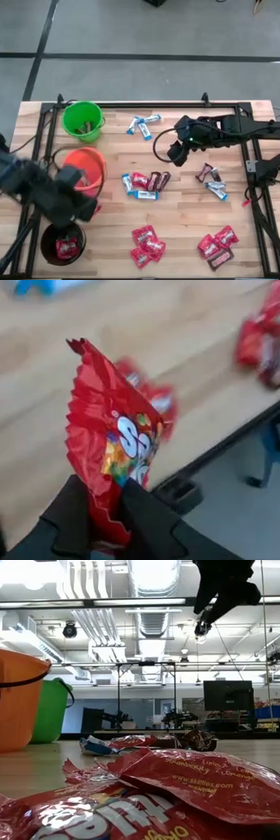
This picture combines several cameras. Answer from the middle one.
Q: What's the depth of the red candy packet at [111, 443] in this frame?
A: 95 millimetres
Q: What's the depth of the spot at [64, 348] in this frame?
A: 408 millimetres
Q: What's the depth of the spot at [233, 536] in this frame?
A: 1958 millimetres
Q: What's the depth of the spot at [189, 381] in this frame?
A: 517 millimetres
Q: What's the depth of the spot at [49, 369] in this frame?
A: 400 millimetres
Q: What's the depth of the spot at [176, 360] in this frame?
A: 500 millimetres
